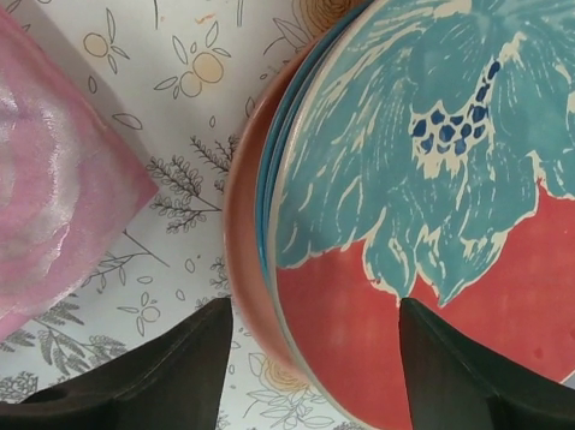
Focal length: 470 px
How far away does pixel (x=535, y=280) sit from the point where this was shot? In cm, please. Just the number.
22.7

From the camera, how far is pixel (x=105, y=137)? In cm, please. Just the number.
17.4

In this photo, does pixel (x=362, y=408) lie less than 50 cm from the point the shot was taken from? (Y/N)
Y

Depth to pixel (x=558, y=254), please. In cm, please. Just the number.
22.7

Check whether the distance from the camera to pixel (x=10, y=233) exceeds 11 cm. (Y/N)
Y

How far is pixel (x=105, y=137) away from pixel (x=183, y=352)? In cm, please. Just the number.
10.5

